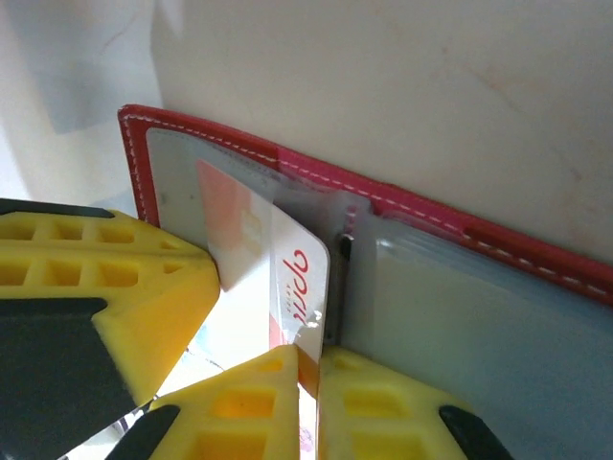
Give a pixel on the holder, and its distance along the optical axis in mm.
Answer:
(316, 168), 76 mm

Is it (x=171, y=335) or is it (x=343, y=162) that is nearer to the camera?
(x=343, y=162)

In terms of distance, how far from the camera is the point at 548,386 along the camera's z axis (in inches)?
2.40

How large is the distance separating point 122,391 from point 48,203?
0.202 feet

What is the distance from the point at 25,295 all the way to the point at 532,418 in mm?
104

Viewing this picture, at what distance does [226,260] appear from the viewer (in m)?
0.108

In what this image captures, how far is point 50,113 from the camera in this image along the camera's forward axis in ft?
0.573

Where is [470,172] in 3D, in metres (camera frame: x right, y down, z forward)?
(0.026, -0.009, 0.058)

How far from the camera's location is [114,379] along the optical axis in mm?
93

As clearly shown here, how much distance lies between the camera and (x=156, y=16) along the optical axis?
9.2 centimetres

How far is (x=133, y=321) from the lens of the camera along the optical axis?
0.292 feet

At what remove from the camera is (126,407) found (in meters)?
0.100

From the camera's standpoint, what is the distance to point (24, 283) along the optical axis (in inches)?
3.36

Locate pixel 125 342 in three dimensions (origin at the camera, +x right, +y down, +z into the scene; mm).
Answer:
(-43, 27, 89)

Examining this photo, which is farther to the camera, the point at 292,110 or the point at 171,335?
the point at 171,335

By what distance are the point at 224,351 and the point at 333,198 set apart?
0.289ft

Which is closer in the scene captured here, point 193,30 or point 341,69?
point 341,69

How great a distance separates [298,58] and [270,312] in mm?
62
